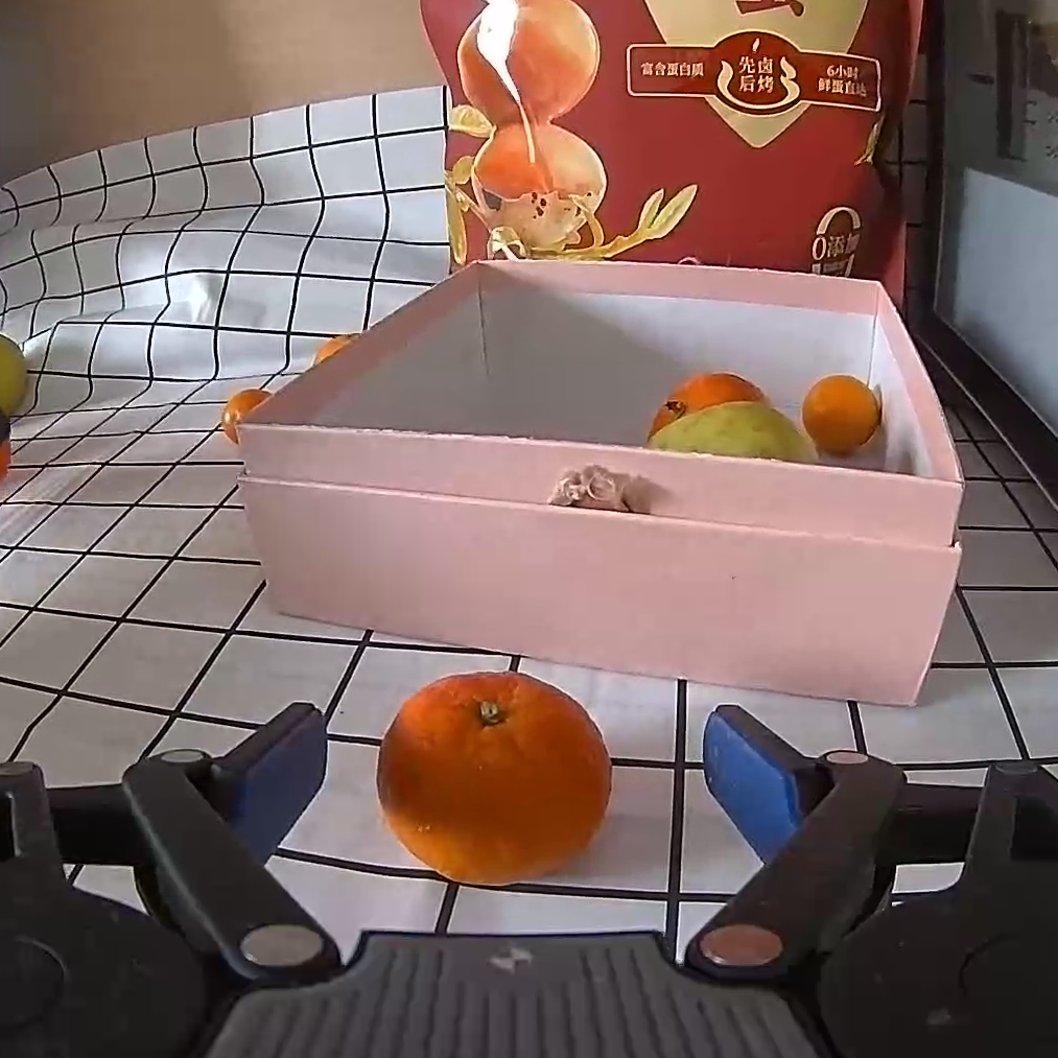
> Viewed from the camera, which direction does the mandarin at (x=492, y=775) move if it trades places with the green fruit at (x=734, y=436): right or left?
Right.
> Ranked by vertical place in the image, with rank 1 nearest the top edge, which of the green fruit at (x=734, y=436) or the mandarin at (x=492, y=775) has the higher-numbered rank?
The mandarin.
> If a box is put right beside the mandarin at (x=492, y=775) on its left-hand side in the picture, is it horizontally closer to the green fruit at (x=734, y=436) than the mandarin at (x=492, y=775) is?
No.
> Suppose a leash fixed at the camera lets a toy go as far as the mandarin at (x=492, y=775) at most. Could the toy get to the green fruit at (x=734, y=436)?
No.
